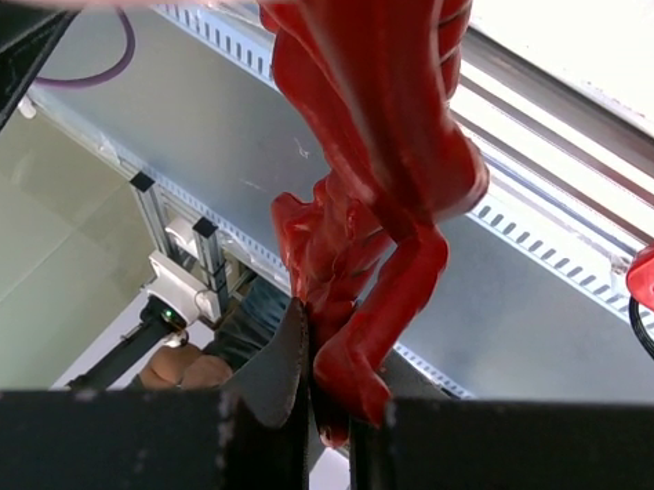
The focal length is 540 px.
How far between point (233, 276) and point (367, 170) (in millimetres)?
901

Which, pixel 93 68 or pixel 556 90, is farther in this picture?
pixel 93 68

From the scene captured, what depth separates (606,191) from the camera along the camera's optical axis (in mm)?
322

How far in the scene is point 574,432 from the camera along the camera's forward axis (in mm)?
32

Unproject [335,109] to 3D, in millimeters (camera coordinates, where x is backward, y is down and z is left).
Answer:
(-109, -27, -2)

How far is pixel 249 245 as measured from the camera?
30.69 inches

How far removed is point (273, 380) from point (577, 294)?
384 millimetres

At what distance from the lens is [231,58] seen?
1.495ft

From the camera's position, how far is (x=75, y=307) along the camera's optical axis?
1645mm

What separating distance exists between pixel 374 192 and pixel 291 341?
0.035 metres

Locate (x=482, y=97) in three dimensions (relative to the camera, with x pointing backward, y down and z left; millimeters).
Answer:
(-324, -90, -94)

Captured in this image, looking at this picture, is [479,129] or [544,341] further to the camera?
[544,341]

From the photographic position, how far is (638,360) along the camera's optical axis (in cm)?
43.2

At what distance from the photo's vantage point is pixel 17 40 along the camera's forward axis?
0.394 ft

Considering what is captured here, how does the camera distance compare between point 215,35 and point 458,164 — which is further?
point 215,35

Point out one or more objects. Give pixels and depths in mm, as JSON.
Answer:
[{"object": "red toy lobster", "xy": [370, 112], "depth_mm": 100}]

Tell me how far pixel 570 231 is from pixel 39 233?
4.469 feet

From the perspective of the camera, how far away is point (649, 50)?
0.804 feet
